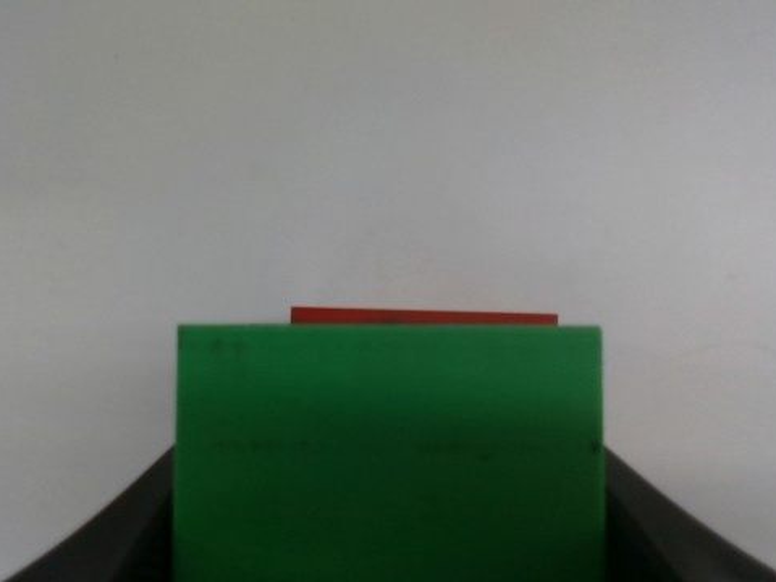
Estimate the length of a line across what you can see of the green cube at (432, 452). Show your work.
Actual size ≈ 4.9 cm
Endpoints: (175, 452), (603, 452)
Size in the image = 603 − 175 = 428 px
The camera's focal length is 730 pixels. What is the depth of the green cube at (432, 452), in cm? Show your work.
Distance from the camera = focal length × actual size / size in the image = 730 × 4.9 / 428 = 8.4 cm
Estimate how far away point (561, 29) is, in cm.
17.8
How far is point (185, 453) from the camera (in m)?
0.083
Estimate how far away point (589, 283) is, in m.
0.173
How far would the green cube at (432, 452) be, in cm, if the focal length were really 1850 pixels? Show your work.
Distance from the camera = focal length × actual size / size in the image = 1850 × 4.9 / 428 = 21.2 cm
